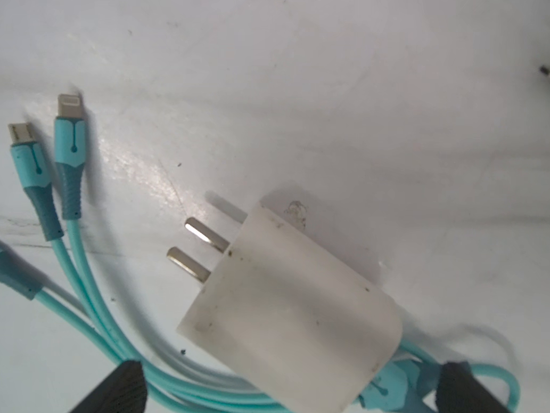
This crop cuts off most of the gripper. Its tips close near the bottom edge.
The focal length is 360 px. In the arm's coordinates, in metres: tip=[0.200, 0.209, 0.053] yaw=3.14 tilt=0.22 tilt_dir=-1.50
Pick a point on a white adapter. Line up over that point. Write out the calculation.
White adapter: pixel (300, 325)
Spot straight below the gripper: (293, 344)
Gap right in the picture ≈ 0.002 m
Gap up in the picture ≈ 0.006 m
Picture right, in the arm's axes = (cos(yaw), sin(yaw)) = (cos(3.14), sin(3.14)) = (-1.000, 0.002)
Picture up, in the arm's axes = (-sin(yaw), cos(yaw)) = (-0.002, -1.000)
Move = gap right × picture right + gap up × picture up = 0.002 × (-1.000, 0.002) + 0.006 × (-0.002, -1.000) = (-0.002, -0.006) m
New position = tip + move = (0.200, 0.209) + (-0.002, -0.006) = (0.198, 0.203) m
Length of the move = √((-0.002)² + (-0.006)²) = 0.006 m
Lined up before the move (within 0.02 m)? 0.006 < 0.02, so yes
